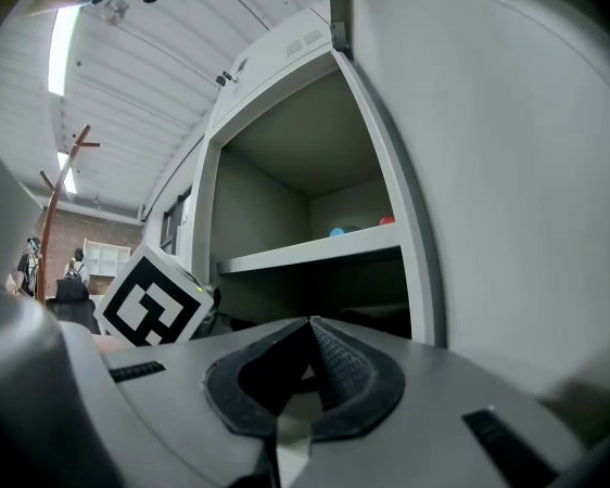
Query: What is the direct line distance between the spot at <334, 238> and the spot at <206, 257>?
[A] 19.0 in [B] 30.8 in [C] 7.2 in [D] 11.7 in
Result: [C]
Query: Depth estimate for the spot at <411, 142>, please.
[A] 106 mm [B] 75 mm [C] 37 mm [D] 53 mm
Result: [B]
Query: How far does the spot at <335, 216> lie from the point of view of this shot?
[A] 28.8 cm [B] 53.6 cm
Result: [B]
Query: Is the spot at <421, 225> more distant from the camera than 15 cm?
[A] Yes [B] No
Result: [B]
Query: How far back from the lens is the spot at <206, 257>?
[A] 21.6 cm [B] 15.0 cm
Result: [A]
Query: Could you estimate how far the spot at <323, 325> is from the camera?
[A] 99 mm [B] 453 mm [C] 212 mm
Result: [A]
